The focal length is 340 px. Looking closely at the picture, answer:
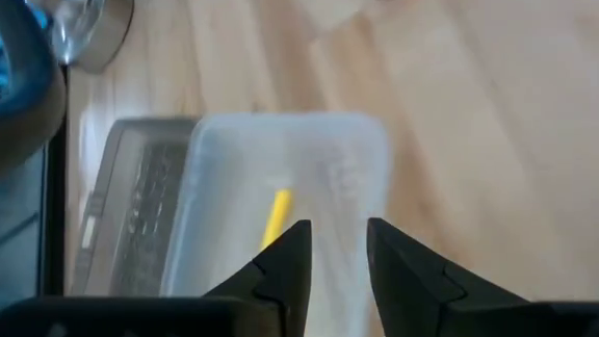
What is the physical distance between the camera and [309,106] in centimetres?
23.4

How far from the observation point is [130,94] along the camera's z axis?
0.375 metres

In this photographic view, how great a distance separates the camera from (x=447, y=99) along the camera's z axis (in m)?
0.182

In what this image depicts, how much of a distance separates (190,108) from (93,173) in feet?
0.553

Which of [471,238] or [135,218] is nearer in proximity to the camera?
[471,238]

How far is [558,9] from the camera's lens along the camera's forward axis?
0.161 metres

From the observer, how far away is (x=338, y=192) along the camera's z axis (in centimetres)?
20.4

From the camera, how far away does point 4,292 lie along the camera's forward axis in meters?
2.505

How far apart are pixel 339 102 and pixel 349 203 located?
0.068 metres

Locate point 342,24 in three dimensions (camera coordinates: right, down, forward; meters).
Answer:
(0.030, -0.099, 0.232)

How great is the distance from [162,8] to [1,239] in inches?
131.37

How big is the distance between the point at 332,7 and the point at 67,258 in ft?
1.258

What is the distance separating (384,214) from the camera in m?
0.189

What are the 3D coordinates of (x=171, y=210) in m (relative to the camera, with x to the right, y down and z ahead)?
(-0.109, 0.036, 0.288)

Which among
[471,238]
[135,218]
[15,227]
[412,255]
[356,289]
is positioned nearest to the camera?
[412,255]

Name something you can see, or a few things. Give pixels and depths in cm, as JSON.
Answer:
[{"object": "yellow pencil", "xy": [277, 217], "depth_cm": 21.6}]

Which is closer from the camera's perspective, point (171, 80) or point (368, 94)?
point (368, 94)

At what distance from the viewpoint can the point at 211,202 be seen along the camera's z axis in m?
0.241
